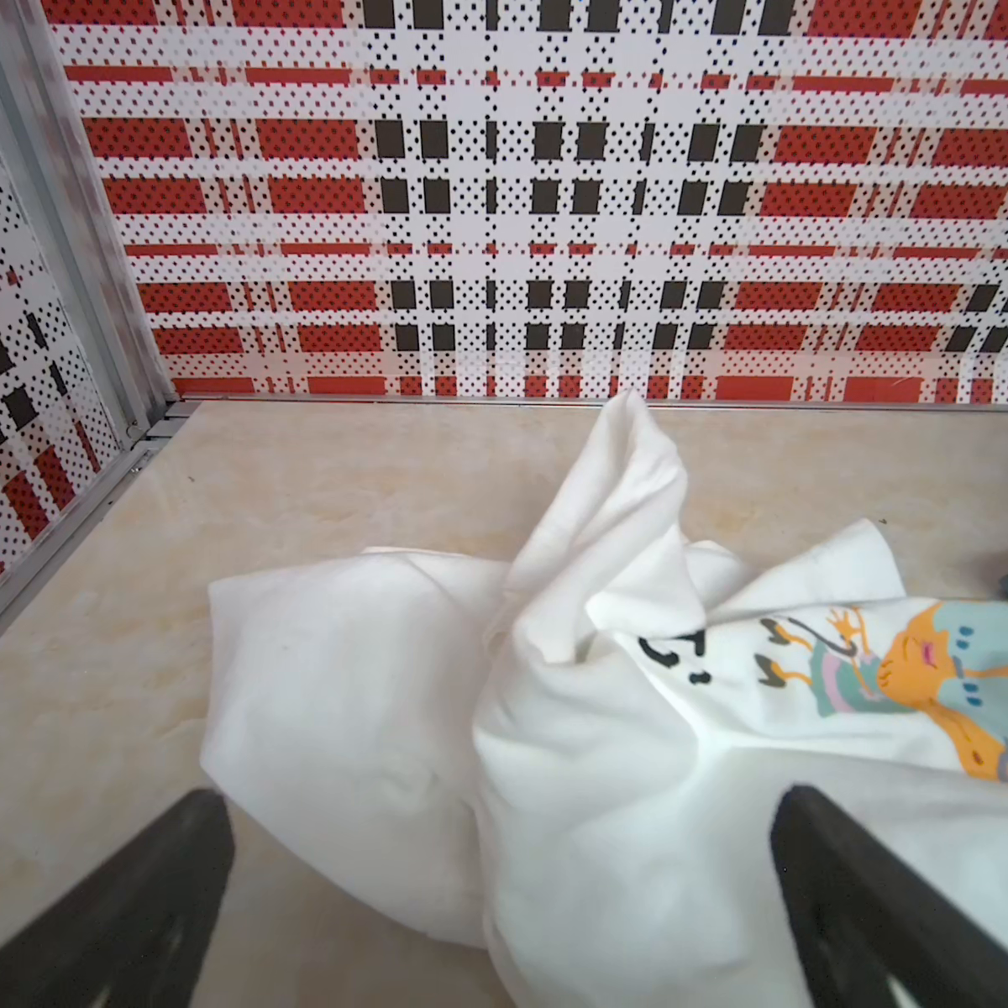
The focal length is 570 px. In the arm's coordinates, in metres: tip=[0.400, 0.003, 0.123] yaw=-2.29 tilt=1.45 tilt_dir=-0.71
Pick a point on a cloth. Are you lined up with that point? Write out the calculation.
Cloth: pixel (530, 740)
Going straight down, the gripper lands: below the picture
Offset right in the picture ≈ 0.009 m
Offset up in the picture ≈ 0.033 m
Picture right, in the arm's axes = (cos(yaw), sin(yaw)) = (cos(-2.29), sin(-2.29)) = (-0.659, -0.752)
Picture up, in the arm's axes = (-sin(yaw), cos(yaw)) = (0.752, -0.659)
Move = offset right × picture right + offset up × picture up = 0.009 × (-0.659, -0.752) + 0.033 × (0.752, -0.659) = (0.019, -0.029) m
New position = tip + move = (0.400, 0.003) + (0.019, -0.029) = (0.419, -0.026) m
Distance to move = √(0.019² + (-0.029)²) = 0.035 m
Lined up (within 0.02 m)? 0.035 ≥ 0.02, so no
